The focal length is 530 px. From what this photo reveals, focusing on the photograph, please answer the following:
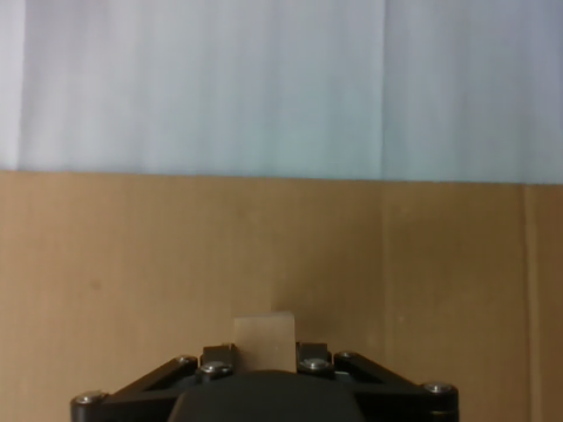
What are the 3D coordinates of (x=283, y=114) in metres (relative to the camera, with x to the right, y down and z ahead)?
(0.001, -0.059, 0.322)

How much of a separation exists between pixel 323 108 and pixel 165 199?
110 millimetres

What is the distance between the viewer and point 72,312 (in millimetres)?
298

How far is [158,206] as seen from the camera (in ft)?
1.008

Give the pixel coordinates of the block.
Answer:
(265,341)

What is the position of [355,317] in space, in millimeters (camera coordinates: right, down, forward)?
(43, 61, 308)

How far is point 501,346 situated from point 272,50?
0.222 metres

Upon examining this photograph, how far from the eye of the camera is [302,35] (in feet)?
1.075

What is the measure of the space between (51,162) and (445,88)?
24.2cm

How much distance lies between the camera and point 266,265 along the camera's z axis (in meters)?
0.308

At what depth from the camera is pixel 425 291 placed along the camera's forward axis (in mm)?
312

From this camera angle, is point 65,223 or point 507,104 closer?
point 65,223

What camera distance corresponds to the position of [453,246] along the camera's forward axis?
1.037 feet

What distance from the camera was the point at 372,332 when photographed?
30.8 cm

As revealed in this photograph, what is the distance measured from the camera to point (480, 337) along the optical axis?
31.1 centimetres

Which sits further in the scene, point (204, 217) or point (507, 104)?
point (507, 104)

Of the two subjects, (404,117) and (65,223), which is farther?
(404,117)

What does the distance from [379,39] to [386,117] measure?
5.0cm
